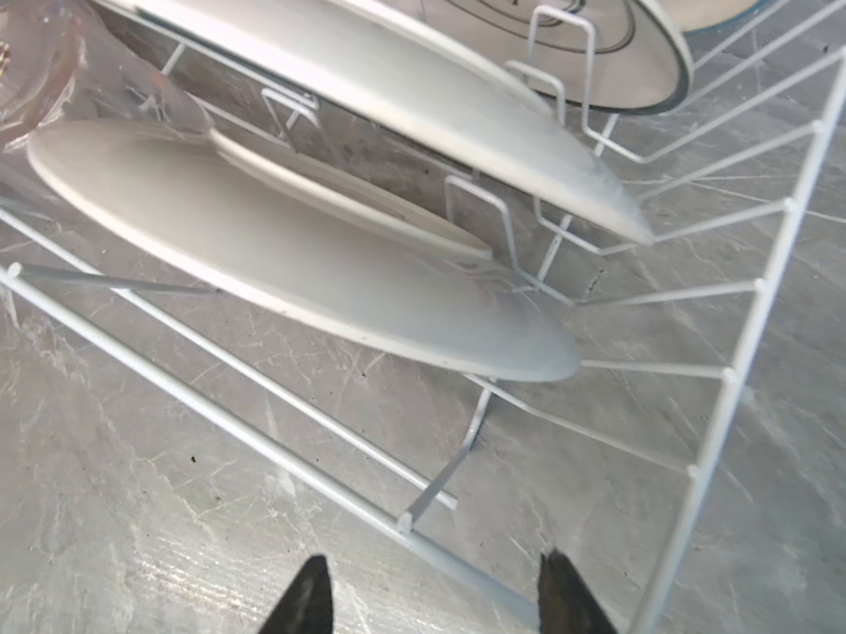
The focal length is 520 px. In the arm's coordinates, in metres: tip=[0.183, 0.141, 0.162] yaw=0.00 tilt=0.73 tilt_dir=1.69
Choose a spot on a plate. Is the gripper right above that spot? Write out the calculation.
Plate: at (445, 312)
Spot straight below the gripper: (464, 491)
Gap right in the picture ≈ 0.002 m
Gap up in the picture ≈ 0.050 m
Picture right, in the arm's axes = (cos(yaw), sin(yaw)) = (cos(0.00), sin(0.00)) = (1.000, 0.000)
Picture up, in the arm's axes = (-sin(yaw), cos(yaw)) = (0.000, 1.000)
Move = gap right × picture right + gap up × picture up = 0.002 × (1.000, 0.000) + 0.050 × (0.000, 1.000) = (0.002, 0.050) m
New position = tip + move = (0.183, 0.141) + (0.002, 0.050) = (0.185, 0.191) m
Distance to move = √(0.002² + 0.050²) = 0.050 m
Lined up (within 0.02 m)? 0.050 ≥ 0.02, so no
